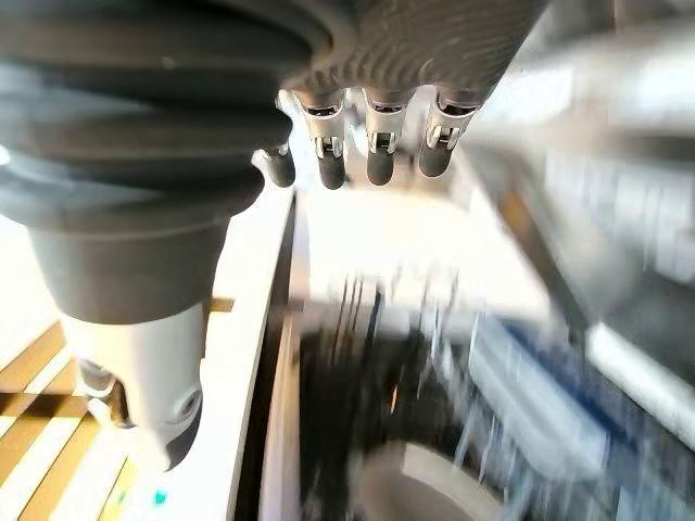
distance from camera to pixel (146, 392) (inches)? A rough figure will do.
Around 3 in.

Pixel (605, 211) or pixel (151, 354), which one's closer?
Pixel (151, 354).

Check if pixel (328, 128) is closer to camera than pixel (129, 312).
No.

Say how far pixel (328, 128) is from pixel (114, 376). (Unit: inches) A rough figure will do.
Around 5 in.

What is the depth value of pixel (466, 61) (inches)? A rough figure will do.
Around 3 in.

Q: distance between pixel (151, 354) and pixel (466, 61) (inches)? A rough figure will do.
Around 4 in.

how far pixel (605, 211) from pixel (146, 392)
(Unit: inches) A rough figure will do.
Around 12 in.

